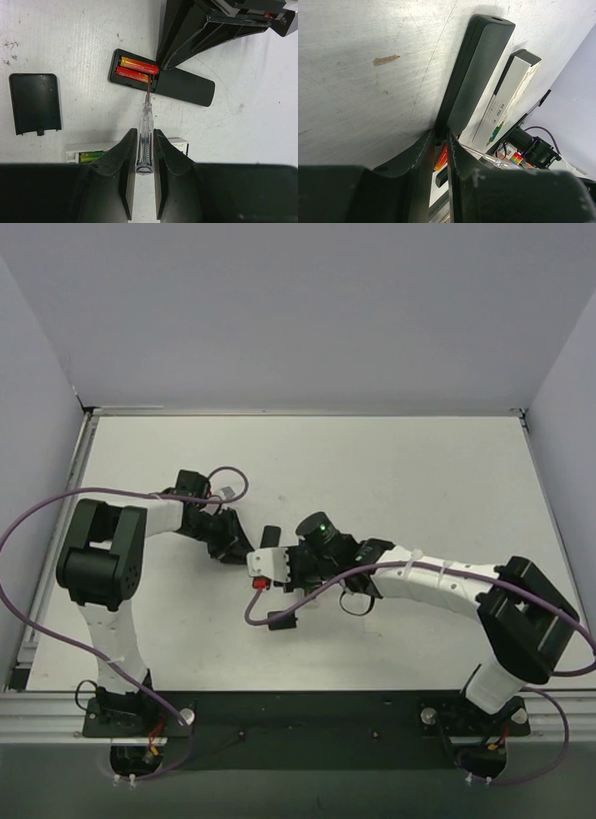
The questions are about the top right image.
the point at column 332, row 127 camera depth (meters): 0.08
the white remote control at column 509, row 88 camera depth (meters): 0.19
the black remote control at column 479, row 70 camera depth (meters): 0.12
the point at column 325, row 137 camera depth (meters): 0.08
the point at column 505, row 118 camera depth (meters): 0.24
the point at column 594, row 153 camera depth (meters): 0.75
